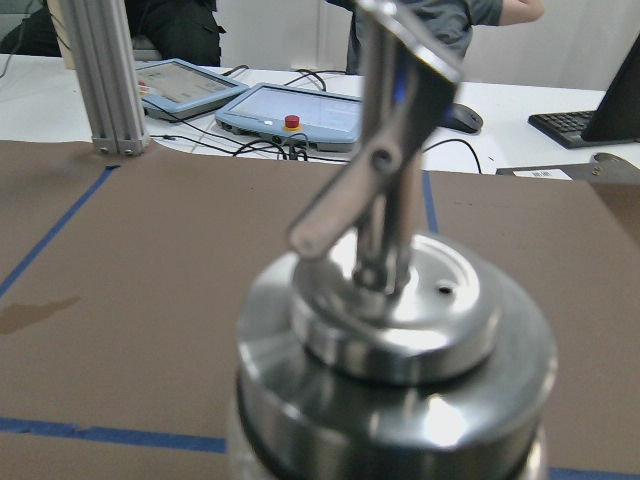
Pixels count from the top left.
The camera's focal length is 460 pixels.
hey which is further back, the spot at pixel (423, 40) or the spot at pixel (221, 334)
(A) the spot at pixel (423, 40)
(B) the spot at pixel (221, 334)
B
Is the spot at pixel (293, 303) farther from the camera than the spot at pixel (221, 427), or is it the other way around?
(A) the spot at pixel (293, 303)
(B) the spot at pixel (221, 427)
B
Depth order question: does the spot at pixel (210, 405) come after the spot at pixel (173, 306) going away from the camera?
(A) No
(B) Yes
A
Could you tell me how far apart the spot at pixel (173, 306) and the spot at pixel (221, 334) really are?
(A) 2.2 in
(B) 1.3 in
A
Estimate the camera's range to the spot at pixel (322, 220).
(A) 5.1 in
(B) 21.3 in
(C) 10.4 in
A
